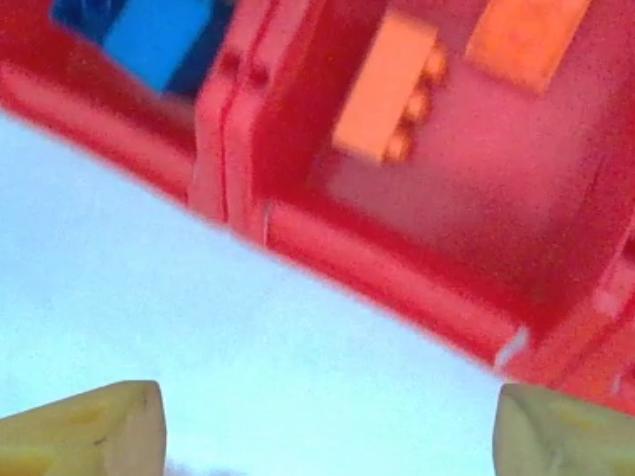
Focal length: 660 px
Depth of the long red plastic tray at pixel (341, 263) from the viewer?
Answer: 228 mm
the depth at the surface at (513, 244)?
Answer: 246 mm
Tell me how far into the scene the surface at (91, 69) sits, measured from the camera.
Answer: 280 mm
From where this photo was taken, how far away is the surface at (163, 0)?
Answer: 239 mm
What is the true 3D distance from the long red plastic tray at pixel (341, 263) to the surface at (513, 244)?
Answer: 67 mm
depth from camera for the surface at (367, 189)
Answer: 258 mm
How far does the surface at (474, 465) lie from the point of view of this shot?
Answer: 259 mm
